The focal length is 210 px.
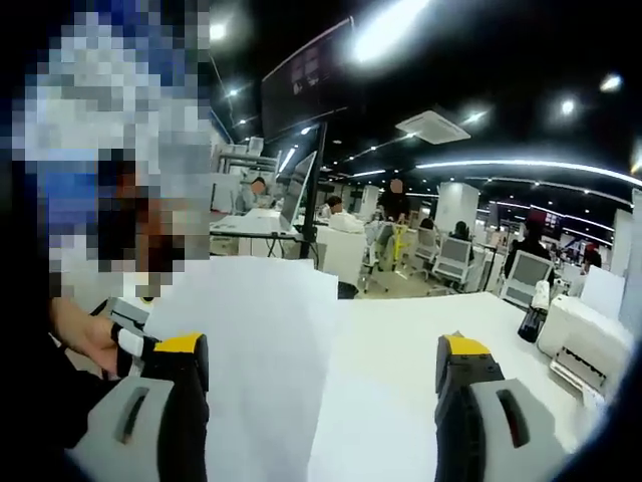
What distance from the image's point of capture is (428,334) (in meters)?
0.410

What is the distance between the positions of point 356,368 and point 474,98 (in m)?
3.029

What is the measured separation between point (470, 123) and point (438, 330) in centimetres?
315.4

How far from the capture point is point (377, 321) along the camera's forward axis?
18.03 inches

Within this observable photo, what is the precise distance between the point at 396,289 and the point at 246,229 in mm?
2694

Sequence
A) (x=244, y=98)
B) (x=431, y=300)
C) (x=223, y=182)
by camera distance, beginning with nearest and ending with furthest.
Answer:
1. (x=431, y=300)
2. (x=244, y=98)
3. (x=223, y=182)

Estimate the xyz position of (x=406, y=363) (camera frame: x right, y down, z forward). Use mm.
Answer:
(152, 214, 314)

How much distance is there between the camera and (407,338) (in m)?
0.394

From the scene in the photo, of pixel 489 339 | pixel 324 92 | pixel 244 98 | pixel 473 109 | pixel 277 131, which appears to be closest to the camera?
pixel 489 339

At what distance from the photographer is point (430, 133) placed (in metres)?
2.702

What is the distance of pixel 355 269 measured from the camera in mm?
2026

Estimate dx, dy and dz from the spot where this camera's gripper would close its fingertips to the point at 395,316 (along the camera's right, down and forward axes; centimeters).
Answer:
(17.5, 13.0, 36.3)

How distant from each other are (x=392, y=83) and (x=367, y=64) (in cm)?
46.6

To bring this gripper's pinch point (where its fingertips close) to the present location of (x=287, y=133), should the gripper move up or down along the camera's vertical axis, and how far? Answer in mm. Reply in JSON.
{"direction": "up", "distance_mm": 481}

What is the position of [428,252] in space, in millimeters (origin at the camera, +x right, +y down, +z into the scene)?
(1762, 148, 3182)

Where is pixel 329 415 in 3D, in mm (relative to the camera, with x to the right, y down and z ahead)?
(9, 213, 199)

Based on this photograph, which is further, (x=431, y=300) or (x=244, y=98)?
(x=244, y=98)

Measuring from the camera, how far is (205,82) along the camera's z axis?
2.128m

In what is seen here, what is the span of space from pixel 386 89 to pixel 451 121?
995 millimetres

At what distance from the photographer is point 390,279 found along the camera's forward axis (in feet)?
10.736

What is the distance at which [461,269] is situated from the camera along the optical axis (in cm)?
230.6

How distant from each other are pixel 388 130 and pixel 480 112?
180.4cm

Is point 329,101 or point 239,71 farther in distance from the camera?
point 239,71

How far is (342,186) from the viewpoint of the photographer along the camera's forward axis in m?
5.018

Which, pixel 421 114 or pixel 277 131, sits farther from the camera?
pixel 421 114

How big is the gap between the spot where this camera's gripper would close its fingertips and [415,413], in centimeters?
22.4

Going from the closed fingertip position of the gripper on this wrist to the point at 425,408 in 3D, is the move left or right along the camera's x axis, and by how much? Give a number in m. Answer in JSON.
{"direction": "right", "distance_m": 0.136}
